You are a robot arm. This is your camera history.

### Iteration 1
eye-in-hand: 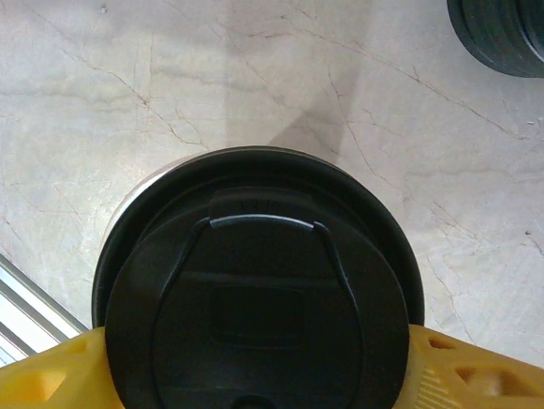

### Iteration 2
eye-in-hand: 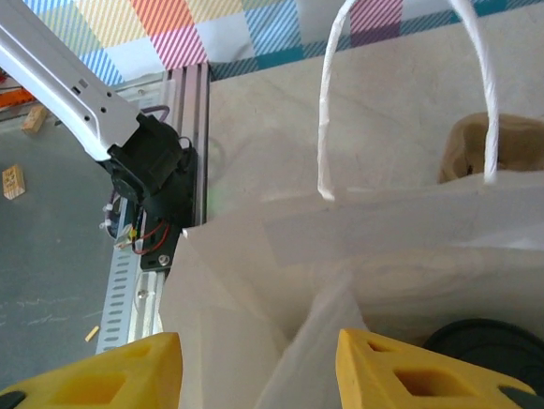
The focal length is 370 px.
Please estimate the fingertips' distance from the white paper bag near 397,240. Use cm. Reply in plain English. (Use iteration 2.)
Straight-line range from the fingertips to the white paper bag near 397,240: 11.8 cm.
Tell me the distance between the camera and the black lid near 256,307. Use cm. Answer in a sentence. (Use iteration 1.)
The black lid near 256,307 lies at roughly 8.1 cm from the camera.
